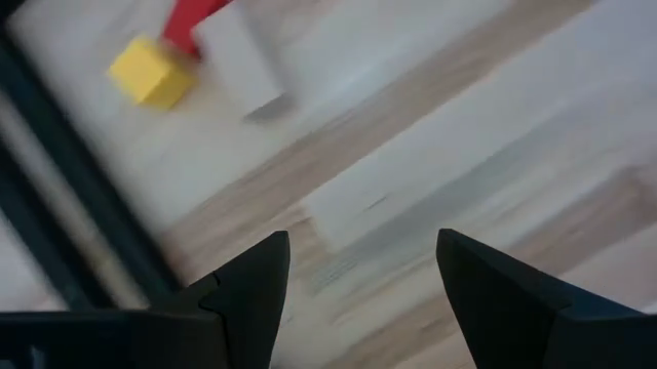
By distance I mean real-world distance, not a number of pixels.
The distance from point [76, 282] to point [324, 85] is 22.2 cm.
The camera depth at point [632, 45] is 19.5 cm.
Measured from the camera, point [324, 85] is 21.8 cm away.
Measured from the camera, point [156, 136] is 23.4 cm away.
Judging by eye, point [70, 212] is 24.5 cm from the camera.
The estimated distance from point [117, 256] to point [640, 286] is 34.3 cm.
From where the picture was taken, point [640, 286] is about 20.6 cm away.
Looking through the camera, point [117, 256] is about 22.8 cm away.
